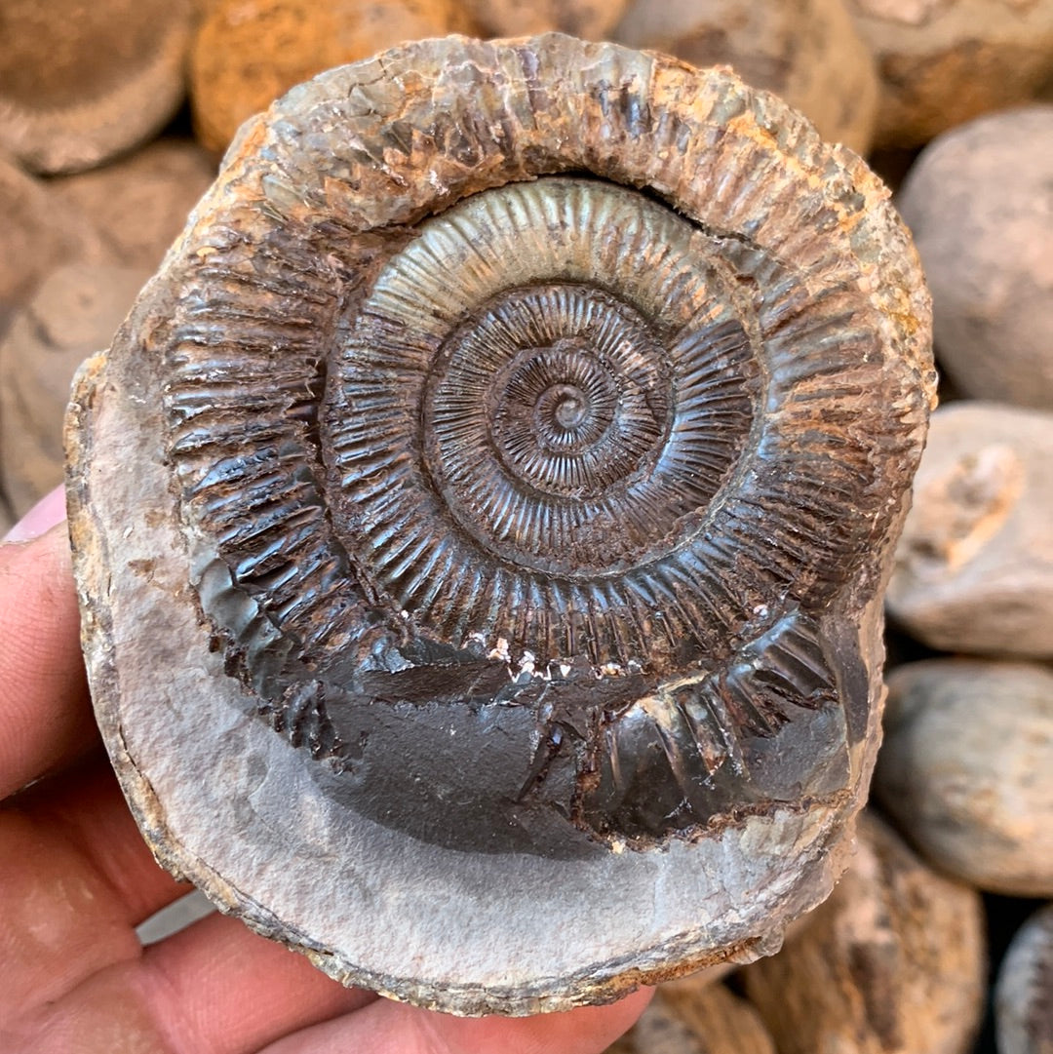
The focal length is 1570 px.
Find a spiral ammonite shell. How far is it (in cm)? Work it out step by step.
Position in the image: (505, 522)
Endpoints: (416, 994), (594, 50)
Span in the image = sqrt((594 - 416)^2 + (994 - 50)^2) = 961 px
Physical span: about 9.0 cm
Distance = focal length * physical span / span in the image = 1570 * 9.0 / 961 = 14.7 cm
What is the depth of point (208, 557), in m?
0.150
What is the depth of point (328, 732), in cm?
15.0
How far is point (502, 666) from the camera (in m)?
0.148
